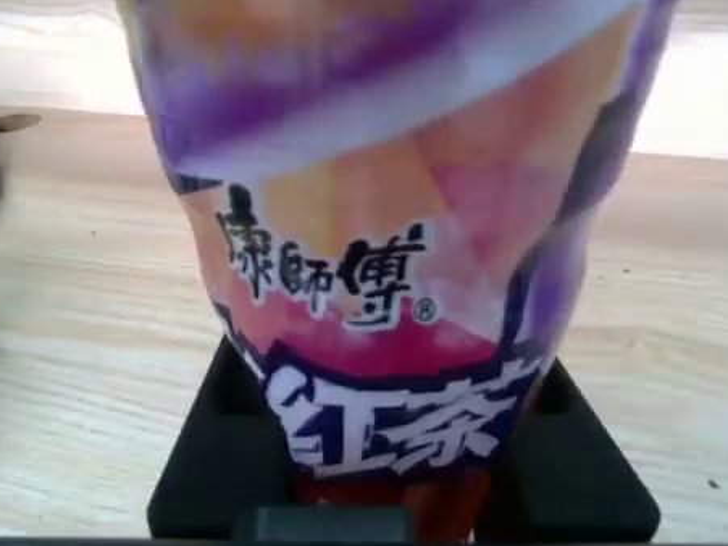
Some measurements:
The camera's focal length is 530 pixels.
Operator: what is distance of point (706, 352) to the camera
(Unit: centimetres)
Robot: Approx. 27.3 centimetres
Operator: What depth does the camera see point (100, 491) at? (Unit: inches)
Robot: Approx. 7.8 inches
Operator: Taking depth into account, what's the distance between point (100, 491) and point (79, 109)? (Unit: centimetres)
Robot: Approx. 43.6 centimetres
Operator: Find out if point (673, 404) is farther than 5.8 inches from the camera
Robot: Yes
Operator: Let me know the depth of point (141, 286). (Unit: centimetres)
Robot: Approx. 30.1 centimetres
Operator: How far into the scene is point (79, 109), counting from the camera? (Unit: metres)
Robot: Approx. 0.510 metres
